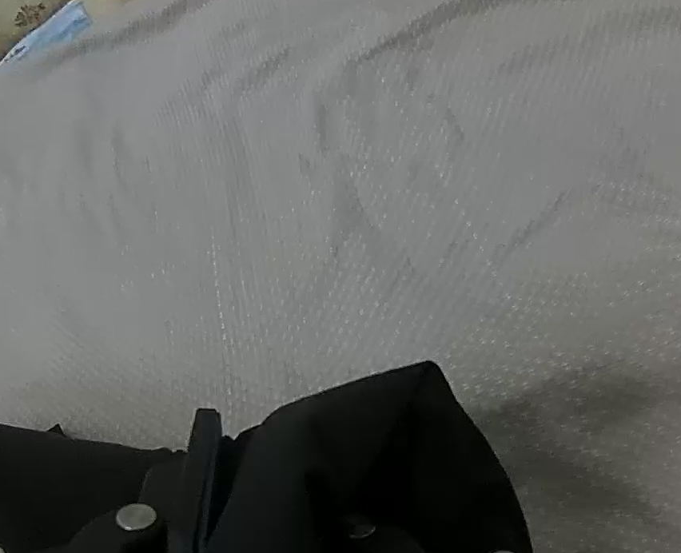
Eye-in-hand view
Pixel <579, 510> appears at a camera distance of 17 cm.
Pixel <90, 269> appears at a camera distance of 33 cm.
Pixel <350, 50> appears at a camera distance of 32 cm.
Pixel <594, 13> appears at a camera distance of 26 cm.
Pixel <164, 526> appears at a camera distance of 7 cm.
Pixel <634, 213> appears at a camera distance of 21 cm.
